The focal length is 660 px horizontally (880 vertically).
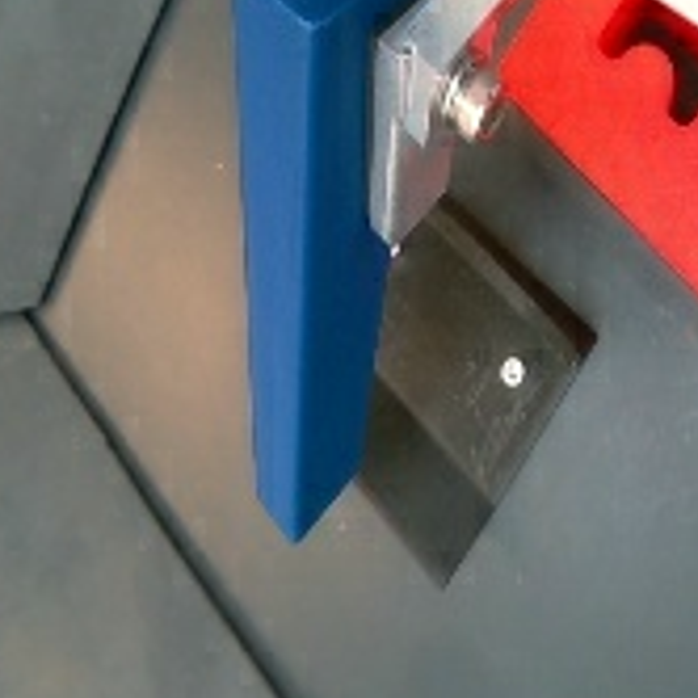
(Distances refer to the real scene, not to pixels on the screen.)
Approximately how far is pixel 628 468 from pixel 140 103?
0.320 m

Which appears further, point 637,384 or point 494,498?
point 494,498

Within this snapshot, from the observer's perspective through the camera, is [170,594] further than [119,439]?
No

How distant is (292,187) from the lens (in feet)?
0.421

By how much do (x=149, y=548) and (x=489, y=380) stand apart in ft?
0.729

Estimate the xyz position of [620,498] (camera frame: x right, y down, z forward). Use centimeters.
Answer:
(12.2, 5.0, 30.3)

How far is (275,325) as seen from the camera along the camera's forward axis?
0.160m

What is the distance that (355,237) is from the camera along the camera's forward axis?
0.146 m

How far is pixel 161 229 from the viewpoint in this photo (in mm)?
405

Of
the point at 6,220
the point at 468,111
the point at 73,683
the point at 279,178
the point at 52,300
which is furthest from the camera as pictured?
the point at 52,300

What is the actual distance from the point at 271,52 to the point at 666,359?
238 mm

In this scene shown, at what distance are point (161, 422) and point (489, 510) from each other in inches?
8.22

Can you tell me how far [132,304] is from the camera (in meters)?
0.419

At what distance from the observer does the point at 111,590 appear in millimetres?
392

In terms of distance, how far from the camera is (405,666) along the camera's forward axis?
0.353m

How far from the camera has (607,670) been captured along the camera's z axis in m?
0.310

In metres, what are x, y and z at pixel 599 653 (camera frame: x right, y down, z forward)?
(0.115, 0.104, 0.312)

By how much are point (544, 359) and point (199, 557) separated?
0.745ft

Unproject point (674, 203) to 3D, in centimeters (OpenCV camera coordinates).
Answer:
(11.9, -4.0, 24.0)

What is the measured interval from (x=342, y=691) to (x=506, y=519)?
121 millimetres

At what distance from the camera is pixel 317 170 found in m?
0.124

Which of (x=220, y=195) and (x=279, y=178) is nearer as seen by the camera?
(x=279, y=178)

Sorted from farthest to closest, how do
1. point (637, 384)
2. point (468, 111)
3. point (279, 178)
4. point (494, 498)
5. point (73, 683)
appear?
point (73, 683) > point (494, 498) > point (637, 384) > point (279, 178) > point (468, 111)
